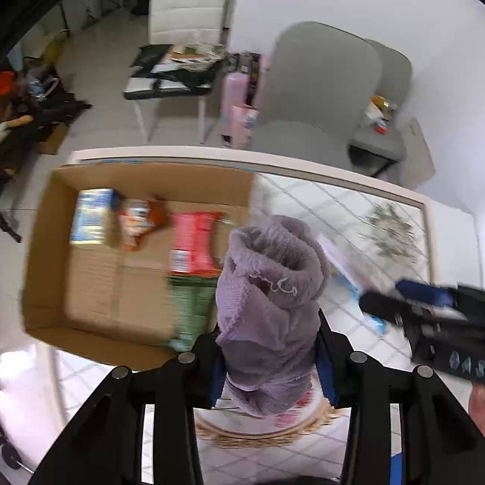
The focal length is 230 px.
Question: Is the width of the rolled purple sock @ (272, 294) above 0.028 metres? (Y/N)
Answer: Y

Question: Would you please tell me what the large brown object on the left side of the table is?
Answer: It is an open cardboard box.

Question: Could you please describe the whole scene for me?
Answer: A black gripper is holding a rolled, light purple fabric item above a table with a white tiled pattern. On the table there is an open cardboard box with several colourful packages inside, and a plate with a decorative rim is partly hidden beneath the fabric. Chairs stand on the far side of the table, and another black gripper-like device is visible at the right.

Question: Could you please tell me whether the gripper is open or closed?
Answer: The gripper is closed around a rolled-up piece of soft fabric.

